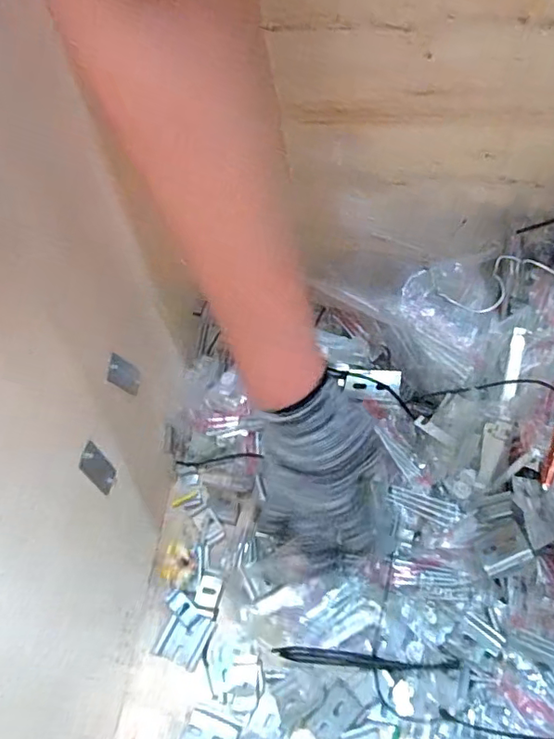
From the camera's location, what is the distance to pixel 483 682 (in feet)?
1.251

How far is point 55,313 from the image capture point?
34.7 cm

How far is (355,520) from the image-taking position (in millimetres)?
438

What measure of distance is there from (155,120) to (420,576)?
371 mm

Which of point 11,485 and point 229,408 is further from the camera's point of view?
point 229,408

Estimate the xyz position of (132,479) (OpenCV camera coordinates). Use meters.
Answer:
(-0.113, 0.088, 0.445)

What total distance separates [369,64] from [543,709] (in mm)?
464

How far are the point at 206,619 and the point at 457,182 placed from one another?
0.410 meters

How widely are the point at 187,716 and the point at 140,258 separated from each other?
14.11 inches

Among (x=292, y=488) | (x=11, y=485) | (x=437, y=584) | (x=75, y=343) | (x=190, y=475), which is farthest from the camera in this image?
(x=190, y=475)

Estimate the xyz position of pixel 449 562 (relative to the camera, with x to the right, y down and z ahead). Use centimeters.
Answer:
(14.0, 15.6, 42.1)

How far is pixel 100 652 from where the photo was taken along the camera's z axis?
0.399m

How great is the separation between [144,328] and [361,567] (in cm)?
26.4

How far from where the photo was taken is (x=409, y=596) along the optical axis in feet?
1.386

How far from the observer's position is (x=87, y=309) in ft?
1.243

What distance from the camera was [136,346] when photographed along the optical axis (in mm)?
445

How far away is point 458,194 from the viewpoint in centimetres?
42.8

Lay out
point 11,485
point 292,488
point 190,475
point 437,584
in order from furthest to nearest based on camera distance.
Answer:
point 190,475 > point 292,488 > point 437,584 > point 11,485

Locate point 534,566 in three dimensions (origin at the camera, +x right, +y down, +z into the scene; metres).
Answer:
(0.195, 0.150, 0.387)

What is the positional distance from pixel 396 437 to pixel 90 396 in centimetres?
23.8

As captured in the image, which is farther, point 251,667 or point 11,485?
point 251,667

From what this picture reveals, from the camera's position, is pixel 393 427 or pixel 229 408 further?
pixel 229 408

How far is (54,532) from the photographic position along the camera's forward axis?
0.349 m
